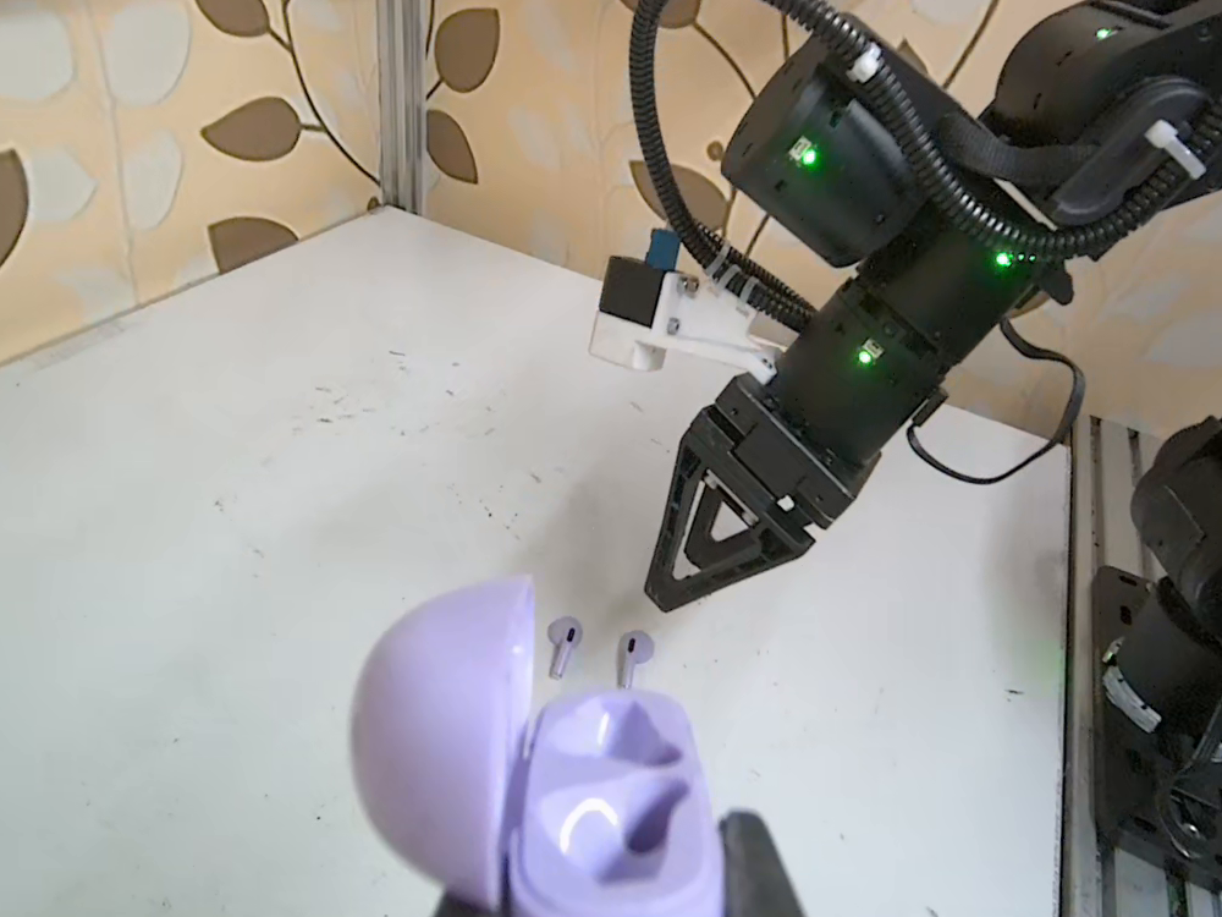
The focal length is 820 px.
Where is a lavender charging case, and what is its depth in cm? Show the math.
Pixel: (562, 806)
Opposite edges: (475, 905), (700, 771)
Size in the image = sqrt((700 - 475)^2 + (905 - 771)^2) = 262 px
Physical size ≈ 2.2 cm
Distance = focal length * physical size / size in the image = 820 * 2.2 / 262 = 6.9 cm
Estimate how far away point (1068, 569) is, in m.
0.542
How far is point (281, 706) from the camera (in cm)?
38.8
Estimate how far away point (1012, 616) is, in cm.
49.4
